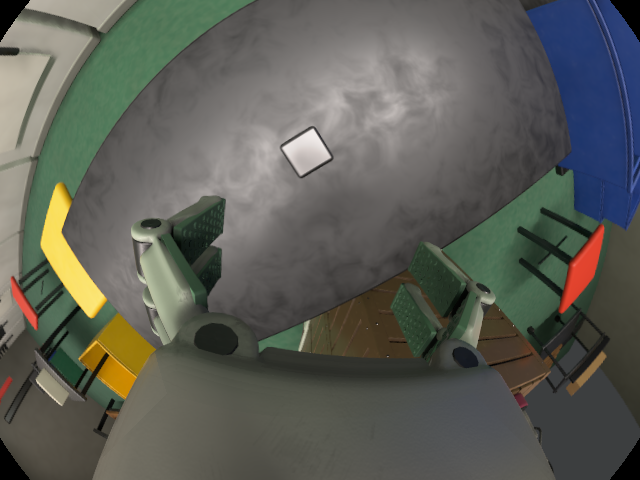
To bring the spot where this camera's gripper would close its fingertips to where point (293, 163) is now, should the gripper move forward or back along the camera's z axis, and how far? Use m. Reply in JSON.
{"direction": "forward", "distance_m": 0.130}

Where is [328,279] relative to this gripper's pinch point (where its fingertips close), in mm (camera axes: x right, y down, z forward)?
(16, 59, 270)

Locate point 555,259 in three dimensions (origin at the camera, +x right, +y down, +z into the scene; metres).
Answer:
(2.095, 0.173, 1.228)

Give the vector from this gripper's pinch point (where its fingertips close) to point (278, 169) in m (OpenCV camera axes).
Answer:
(-0.060, -0.115, 0.189)

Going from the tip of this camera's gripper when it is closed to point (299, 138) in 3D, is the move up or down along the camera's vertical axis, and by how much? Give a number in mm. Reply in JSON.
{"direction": "up", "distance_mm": 130}

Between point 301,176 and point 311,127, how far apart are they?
6.1cm

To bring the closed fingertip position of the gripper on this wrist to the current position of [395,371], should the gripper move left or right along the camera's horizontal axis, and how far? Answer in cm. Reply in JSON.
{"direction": "right", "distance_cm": 1.7}

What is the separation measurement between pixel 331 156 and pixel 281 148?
60 mm

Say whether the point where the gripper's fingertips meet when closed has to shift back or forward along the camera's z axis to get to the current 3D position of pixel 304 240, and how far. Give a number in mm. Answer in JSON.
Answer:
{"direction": "forward", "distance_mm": 237}

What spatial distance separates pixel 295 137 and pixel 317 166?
4.4cm

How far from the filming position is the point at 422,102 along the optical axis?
0.280 meters

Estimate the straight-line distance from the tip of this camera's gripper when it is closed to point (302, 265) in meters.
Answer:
0.260

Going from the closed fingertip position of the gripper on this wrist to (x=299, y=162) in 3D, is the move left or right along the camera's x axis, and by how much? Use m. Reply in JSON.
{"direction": "left", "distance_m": 0.023}

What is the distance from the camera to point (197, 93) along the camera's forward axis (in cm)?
25.8

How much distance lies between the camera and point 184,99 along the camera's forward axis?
25.9cm

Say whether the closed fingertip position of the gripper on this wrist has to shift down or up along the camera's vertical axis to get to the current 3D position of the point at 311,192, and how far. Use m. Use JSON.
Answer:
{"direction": "up", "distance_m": 0.083}

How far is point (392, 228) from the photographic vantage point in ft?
1.194

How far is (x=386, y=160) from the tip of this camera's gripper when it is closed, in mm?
252

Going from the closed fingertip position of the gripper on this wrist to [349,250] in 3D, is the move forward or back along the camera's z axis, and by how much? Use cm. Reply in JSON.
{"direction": "forward", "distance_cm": 24.8}

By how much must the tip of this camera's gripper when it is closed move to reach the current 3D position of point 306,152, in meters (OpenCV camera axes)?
(-0.015, -0.115, 0.125)
